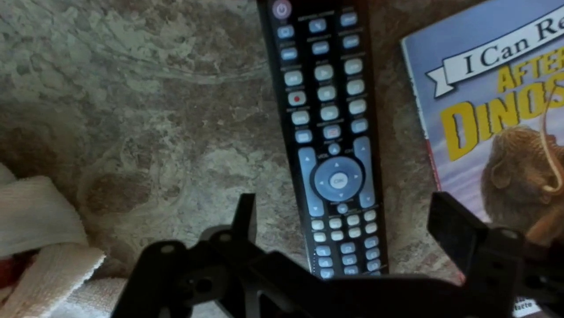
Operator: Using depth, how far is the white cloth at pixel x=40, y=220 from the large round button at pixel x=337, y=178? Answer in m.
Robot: around 0.153 m
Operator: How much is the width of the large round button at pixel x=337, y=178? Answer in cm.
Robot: around 2.5 cm
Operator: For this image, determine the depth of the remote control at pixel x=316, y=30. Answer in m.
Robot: around 0.138 m
